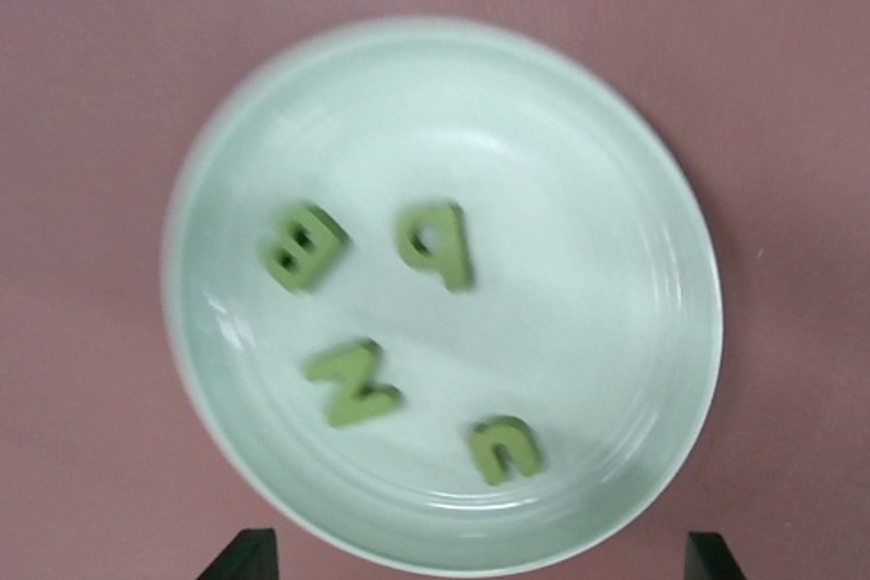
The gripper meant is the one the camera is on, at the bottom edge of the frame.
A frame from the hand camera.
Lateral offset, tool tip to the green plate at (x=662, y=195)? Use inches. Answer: 2.1 inches right, approximately.
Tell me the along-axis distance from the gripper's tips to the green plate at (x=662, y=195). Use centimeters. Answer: Approx. 6.6 centimeters.
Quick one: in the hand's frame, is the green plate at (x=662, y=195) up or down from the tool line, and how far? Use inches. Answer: Go 3.7 inches up.
